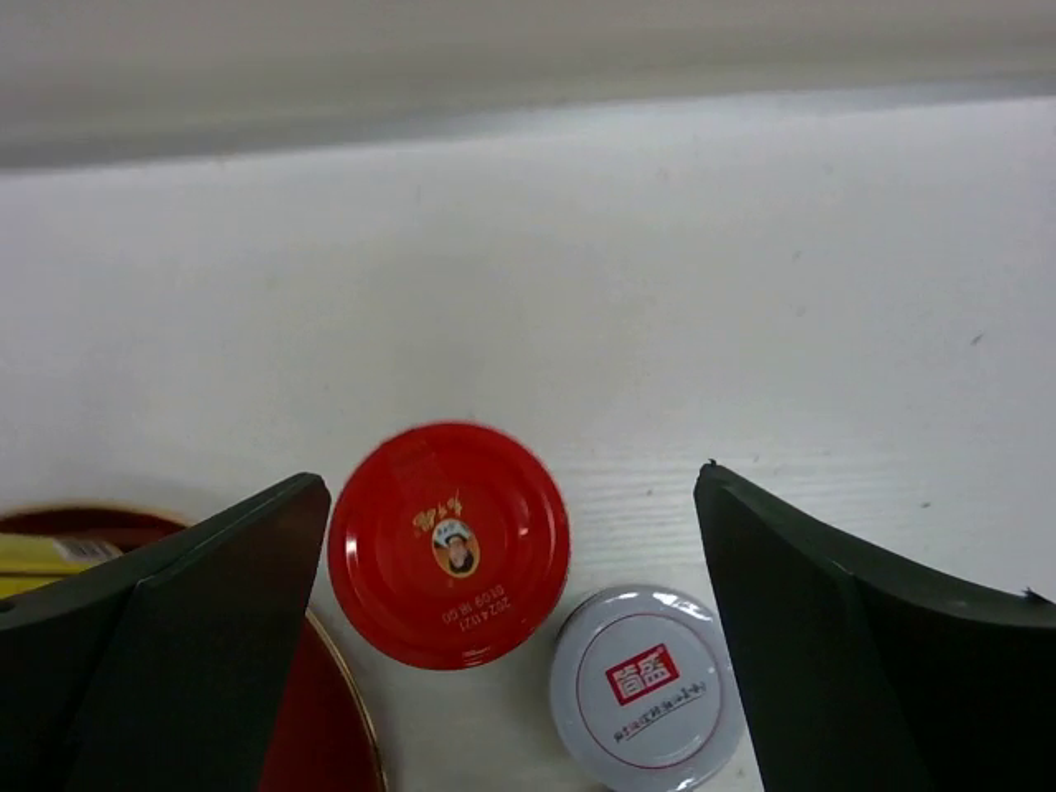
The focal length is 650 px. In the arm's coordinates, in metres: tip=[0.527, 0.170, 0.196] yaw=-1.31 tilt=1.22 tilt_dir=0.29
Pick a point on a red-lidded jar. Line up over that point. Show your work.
Red-lidded jar: at (449, 528)
Going straight down, the gripper lands at: (519, 507)
Error right in the image ≈ -0.019 m
Error up in the image ≈ -0.005 m
Image right, in the arm's axes = (cos(yaw), sin(yaw)) = (cos(-1.31), sin(-1.31)) = (0.258, -0.966)
Image up, in the arm's axes = (-sin(yaw), cos(yaw)) = (0.966, 0.258)
Move = error right · image right + error up · image up = -0.019 · (0.258, -0.966) + (-0.005) · (0.966, 0.258) = (-0.010, 0.017) m
Target = tip + move = (0.527, 0.170) + (-0.010, 0.017) = (0.517, 0.187) m
Length of the move = √((-0.010)² + 0.017²) = 0.01972 m
Lined up before moving (within 0.02 m)? 0.01972 < 0.02, so yes
